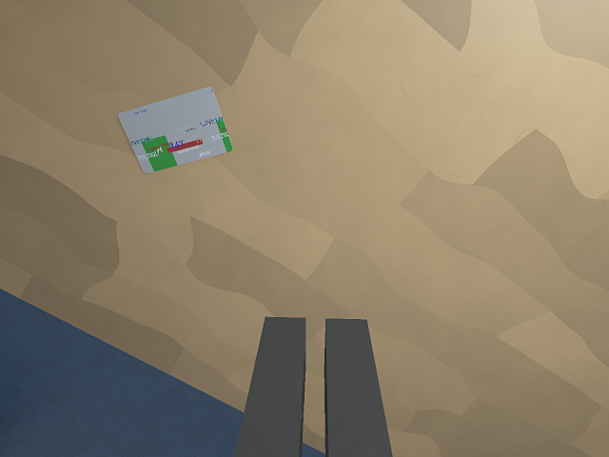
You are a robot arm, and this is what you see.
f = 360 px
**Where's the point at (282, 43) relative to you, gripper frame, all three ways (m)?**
left: 0.029m, then up: 0.092m, then forward: 0.224m

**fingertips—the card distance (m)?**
about 0.258m

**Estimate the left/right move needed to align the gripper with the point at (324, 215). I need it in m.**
right: 0.007m

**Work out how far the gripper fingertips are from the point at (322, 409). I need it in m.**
about 0.384m

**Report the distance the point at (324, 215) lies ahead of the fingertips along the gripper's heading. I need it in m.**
about 0.227m

